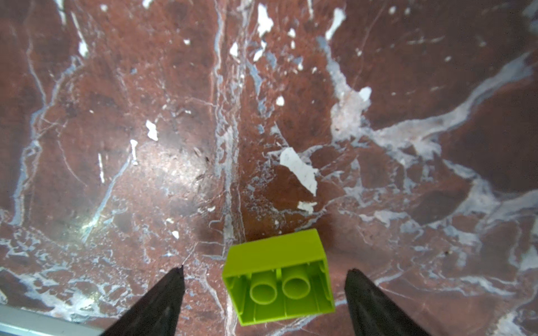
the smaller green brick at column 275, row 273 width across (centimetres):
4.7
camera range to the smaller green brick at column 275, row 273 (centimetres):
9.2
